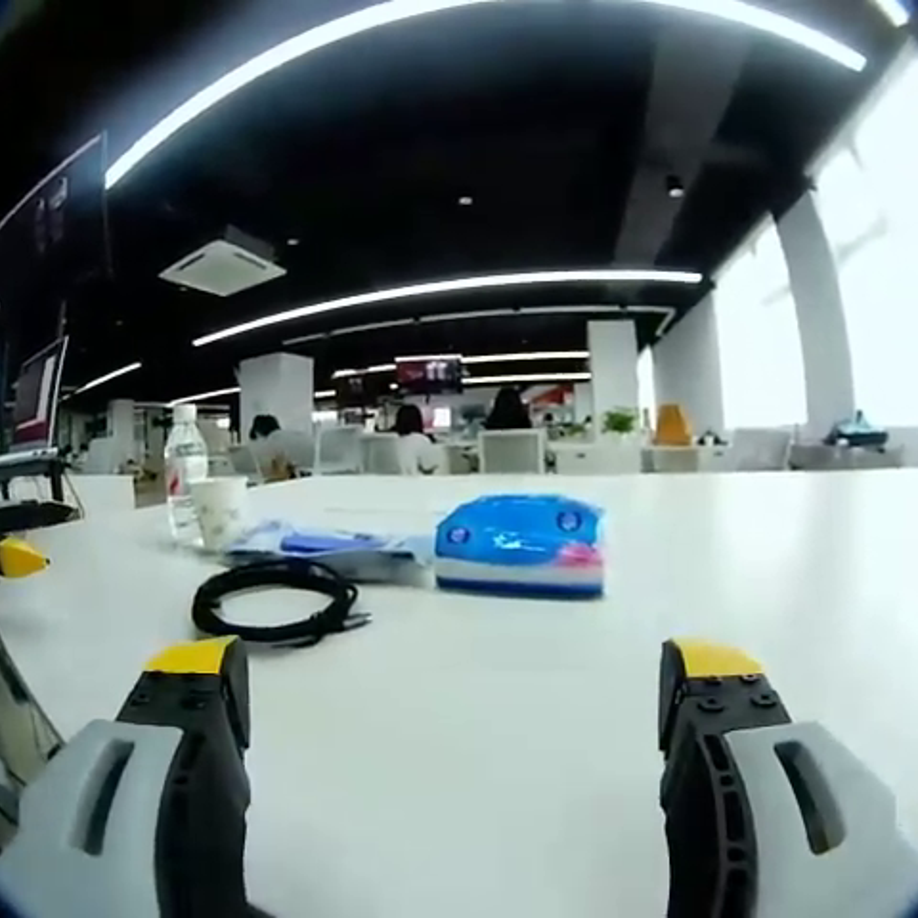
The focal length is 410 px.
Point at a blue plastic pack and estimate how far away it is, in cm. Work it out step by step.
Pixel: (505, 544)
Edge pixels: (435, 546), (601, 546)
Span in the image = 601 - 435 = 166 px
True span ≈ 13.0 cm
Distance from the camera = focal length × true span / span in the image = 410 × 13.0 / 166 = 32.1 cm
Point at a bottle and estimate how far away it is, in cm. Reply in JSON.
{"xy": [186, 459], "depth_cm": 42.4}
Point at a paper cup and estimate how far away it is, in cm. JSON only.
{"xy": [220, 498], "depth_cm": 40.2}
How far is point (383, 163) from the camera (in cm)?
226.6
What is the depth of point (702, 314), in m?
4.282
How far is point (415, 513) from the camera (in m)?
0.646
